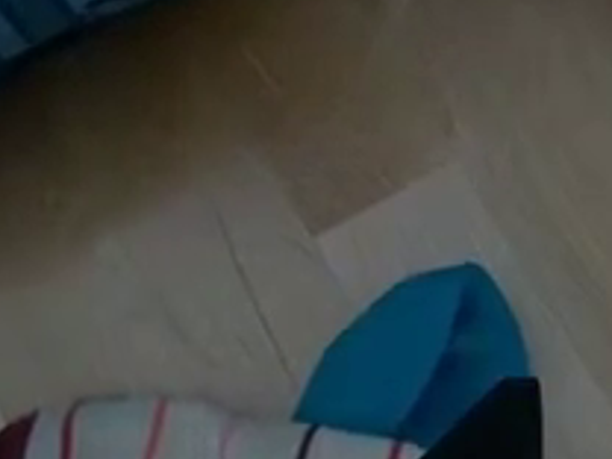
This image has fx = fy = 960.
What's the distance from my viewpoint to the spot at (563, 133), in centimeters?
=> The depth of the spot at (563, 133) is 25.5 centimetres.
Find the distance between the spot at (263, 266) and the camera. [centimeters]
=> In this image, the depth of the spot at (263, 266) is roughly 25.5 centimetres.
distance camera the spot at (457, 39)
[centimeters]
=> Looking through the camera, the spot at (457, 39) is about 26.9 centimetres away.
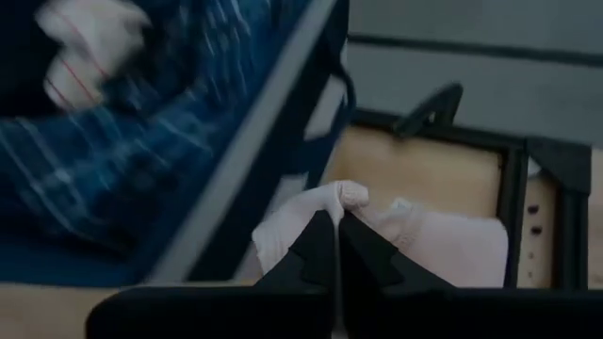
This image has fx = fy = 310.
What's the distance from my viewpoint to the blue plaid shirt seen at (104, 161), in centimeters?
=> The depth of the blue plaid shirt seen at (104, 161) is 20.5 centimetres.
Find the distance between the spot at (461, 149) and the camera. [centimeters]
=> In this image, the depth of the spot at (461, 149) is roughly 38.3 centimetres.
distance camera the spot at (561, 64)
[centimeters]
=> Looking through the camera, the spot at (561, 64) is about 140.1 centimetres away.
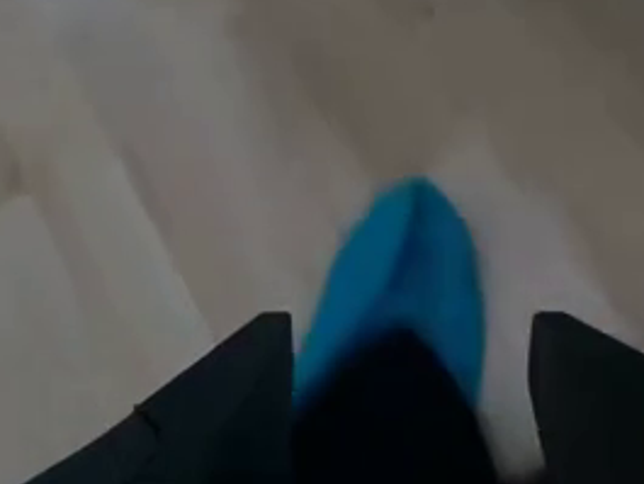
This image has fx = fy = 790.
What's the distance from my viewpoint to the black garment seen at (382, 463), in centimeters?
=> The depth of the black garment seen at (382, 463) is 26.3 centimetres.
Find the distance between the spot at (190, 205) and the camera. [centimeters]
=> In this image, the depth of the spot at (190, 205) is roughly 33.6 centimetres.
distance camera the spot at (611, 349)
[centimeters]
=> Looking through the camera, the spot at (611, 349) is about 9.1 centimetres away.
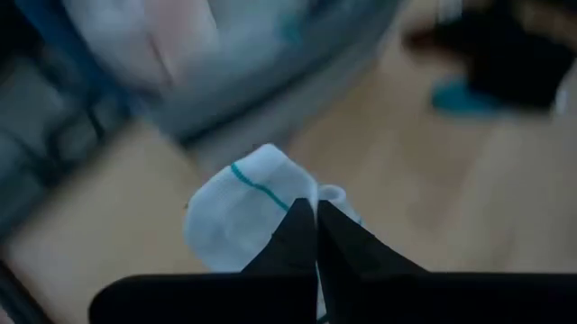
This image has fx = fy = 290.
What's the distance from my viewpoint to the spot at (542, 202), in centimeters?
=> The depth of the spot at (542, 202) is 37.7 centimetres.
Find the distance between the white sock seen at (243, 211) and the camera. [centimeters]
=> In this image, the depth of the white sock seen at (243, 211) is roughly 12.6 centimetres.
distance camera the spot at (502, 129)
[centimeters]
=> Looking through the camera, the spot at (502, 129) is about 41.9 centimetres away.
